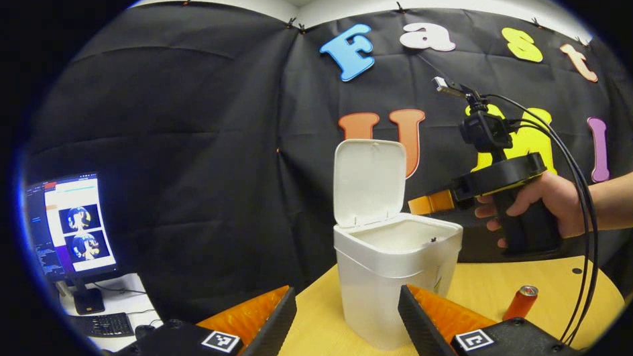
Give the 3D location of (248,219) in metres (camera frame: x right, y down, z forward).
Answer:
(-0.268, 0.175, 0.791)

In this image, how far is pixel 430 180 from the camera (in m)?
0.662

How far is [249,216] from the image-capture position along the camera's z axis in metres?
0.794

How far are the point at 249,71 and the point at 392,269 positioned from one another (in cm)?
95.6

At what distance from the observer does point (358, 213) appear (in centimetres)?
43.7

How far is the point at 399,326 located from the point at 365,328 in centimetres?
9.3

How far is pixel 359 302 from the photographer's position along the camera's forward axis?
331mm

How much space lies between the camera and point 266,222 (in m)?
0.840

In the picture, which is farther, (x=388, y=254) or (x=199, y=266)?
(x=199, y=266)

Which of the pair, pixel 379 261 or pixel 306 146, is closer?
pixel 379 261

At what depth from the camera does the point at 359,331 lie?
351 millimetres

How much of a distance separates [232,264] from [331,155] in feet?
2.032

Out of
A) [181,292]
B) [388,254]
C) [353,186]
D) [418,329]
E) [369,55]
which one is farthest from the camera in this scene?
[369,55]

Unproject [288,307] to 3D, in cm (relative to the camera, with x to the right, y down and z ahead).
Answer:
(-2.2, 9.4, 11.6)

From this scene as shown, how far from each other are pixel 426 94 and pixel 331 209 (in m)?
0.631

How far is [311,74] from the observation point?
0.896 meters

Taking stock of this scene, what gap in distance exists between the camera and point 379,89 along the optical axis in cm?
76.8
